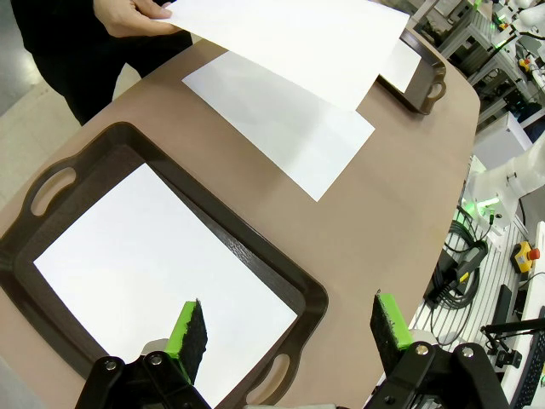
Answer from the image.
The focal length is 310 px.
Question: For this image, is the emergency stop at (522, 254) less than 58 centimetres away from the camera?
Answer: nope

Question: What's the range from the camera to point (365, 135) in centimeters?
Answer: The depth is 55 centimetres.

